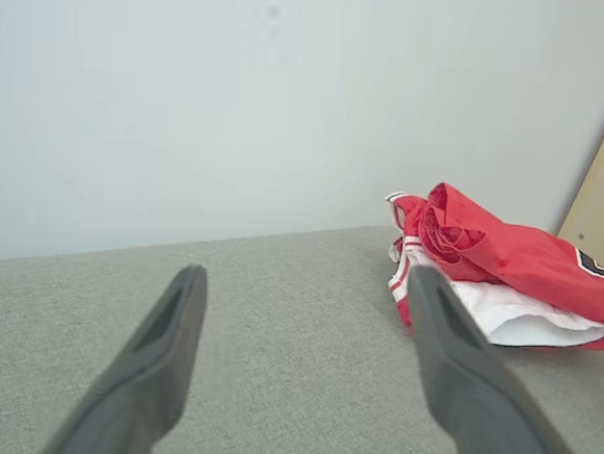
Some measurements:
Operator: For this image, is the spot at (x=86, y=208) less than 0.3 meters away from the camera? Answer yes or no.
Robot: no
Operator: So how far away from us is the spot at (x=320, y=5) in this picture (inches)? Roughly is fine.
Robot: ~23 inches
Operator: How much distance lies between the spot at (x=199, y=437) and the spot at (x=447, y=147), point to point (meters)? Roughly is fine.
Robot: ~0.66 meters
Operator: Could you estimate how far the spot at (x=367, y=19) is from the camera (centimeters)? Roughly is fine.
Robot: ~61 centimeters
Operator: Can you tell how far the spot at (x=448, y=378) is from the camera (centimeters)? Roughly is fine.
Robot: ~8 centimeters
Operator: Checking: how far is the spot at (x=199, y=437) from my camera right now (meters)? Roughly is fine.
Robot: ~0.24 meters
